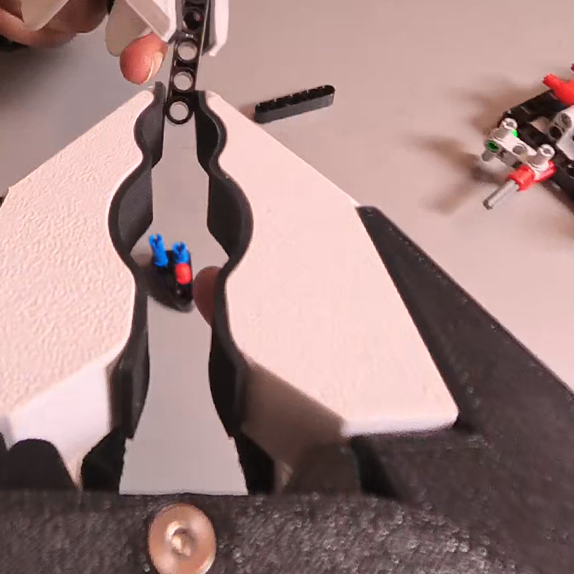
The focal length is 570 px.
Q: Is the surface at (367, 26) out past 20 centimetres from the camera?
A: Yes
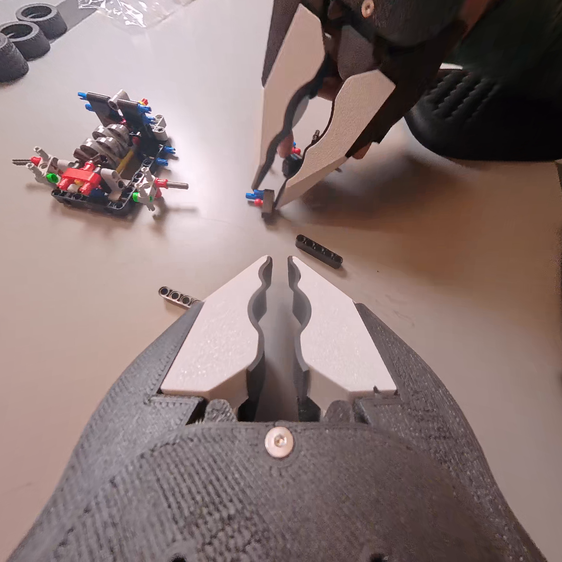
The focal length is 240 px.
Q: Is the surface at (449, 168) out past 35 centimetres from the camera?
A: No
